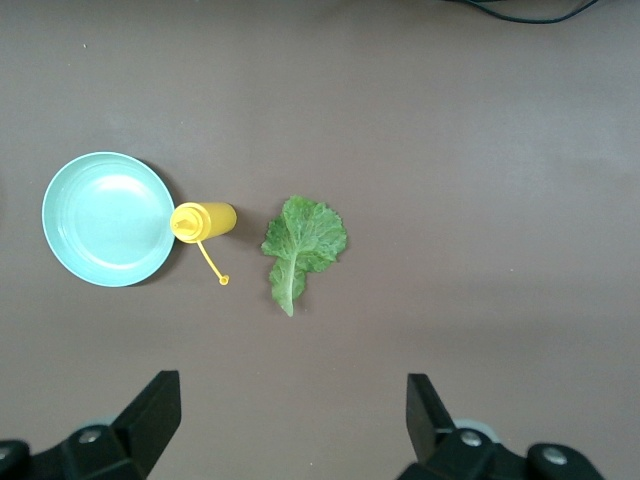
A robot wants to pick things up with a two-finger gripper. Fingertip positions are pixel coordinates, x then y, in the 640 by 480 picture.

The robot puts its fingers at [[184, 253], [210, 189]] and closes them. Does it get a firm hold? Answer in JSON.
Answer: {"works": true}

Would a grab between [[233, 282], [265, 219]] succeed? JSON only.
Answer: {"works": false, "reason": "finger_hits_object"}

